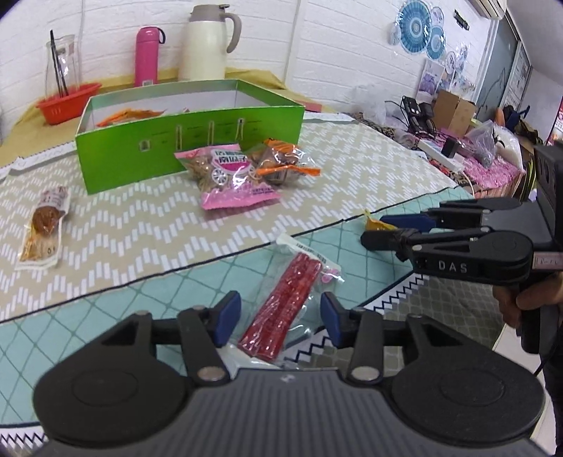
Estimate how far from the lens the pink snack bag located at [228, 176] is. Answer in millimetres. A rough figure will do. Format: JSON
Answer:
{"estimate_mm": 229}
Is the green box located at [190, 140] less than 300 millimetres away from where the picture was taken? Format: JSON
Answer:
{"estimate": true}
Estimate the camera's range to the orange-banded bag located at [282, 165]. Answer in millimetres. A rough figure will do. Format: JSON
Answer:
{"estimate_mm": 256}
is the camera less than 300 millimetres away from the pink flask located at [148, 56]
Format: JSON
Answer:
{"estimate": false}
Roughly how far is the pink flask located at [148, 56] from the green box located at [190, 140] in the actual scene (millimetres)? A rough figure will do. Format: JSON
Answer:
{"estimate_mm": 477}
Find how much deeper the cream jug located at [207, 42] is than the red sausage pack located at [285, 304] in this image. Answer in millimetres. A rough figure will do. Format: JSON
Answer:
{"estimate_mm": 357}
